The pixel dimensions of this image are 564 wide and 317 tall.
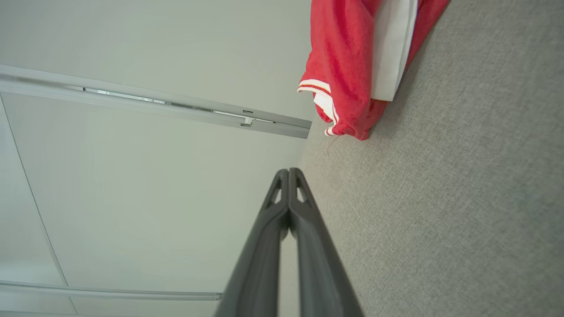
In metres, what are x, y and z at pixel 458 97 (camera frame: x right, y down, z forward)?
(0.112, -0.037, 0.134)

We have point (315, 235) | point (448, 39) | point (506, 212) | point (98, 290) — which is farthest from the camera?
point (98, 290)

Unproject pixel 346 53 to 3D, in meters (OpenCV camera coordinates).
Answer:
(0.048, -0.076, 0.160)

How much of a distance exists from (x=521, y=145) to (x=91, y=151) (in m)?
0.94

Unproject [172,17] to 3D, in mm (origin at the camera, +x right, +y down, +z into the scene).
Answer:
(-304, -382, 582)

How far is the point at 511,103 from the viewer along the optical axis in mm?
108

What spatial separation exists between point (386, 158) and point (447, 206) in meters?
0.06

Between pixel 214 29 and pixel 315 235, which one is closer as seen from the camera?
pixel 315 235

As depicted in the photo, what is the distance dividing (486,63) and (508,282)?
120mm

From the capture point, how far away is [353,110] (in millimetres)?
166

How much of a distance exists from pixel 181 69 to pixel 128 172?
406 millimetres

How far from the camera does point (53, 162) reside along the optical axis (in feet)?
2.20

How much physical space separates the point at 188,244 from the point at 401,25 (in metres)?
1.03

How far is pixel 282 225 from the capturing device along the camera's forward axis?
74 mm

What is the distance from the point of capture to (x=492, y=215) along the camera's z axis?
11.1 cm

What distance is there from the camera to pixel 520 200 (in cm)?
10.1

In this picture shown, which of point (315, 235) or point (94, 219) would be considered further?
point (94, 219)

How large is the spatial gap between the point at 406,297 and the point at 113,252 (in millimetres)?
1105

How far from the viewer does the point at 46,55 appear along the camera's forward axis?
555 mm

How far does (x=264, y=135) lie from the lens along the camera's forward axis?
768 mm

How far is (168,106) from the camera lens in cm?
67.4

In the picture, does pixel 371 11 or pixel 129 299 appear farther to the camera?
pixel 129 299

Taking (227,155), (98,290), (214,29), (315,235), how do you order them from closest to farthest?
1. (315,235)
2. (214,29)
3. (227,155)
4. (98,290)
